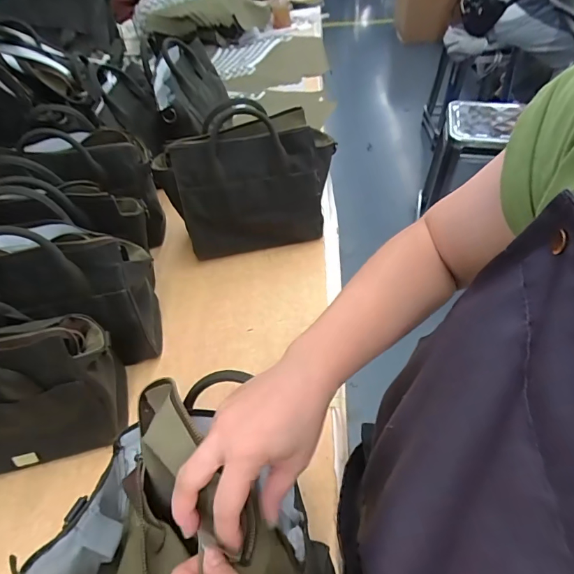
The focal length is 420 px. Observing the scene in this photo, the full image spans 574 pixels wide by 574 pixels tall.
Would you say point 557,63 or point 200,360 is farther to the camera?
point 557,63

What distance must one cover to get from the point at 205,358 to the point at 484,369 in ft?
1.555

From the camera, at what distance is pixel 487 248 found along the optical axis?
0.347 meters

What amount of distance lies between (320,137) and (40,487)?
633mm

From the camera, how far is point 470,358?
0.227 metres

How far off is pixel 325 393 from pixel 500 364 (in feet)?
0.440

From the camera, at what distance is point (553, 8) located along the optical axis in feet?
5.547

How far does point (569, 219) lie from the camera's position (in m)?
0.190

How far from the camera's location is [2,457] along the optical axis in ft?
1.674

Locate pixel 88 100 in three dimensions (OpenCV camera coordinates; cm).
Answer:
(-37.1, -34.8, 78.2)

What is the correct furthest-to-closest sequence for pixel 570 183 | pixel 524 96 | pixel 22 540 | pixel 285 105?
pixel 524 96 → pixel 285 105 → pixel 22 540 → pixel 570 183

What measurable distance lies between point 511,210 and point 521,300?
8.0 centimetres

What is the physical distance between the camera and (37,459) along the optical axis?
0.525 m

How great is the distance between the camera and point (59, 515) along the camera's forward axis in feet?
1.633

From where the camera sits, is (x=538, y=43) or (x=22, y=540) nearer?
(x=22, y=540)

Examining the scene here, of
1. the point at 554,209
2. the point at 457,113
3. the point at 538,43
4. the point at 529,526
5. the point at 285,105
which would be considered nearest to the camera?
the point at 529,526

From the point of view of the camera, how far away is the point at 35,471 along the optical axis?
531 mm

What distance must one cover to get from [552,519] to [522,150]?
205mm

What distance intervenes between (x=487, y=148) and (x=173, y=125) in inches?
40.89

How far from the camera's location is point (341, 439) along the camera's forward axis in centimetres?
51.9

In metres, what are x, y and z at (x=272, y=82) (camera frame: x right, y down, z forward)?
(-0.047, -0.674, 1.376)

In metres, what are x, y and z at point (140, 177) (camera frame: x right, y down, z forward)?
(-0.241, -0.181, 0.688)

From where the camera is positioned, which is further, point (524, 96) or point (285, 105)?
point (524, 96)
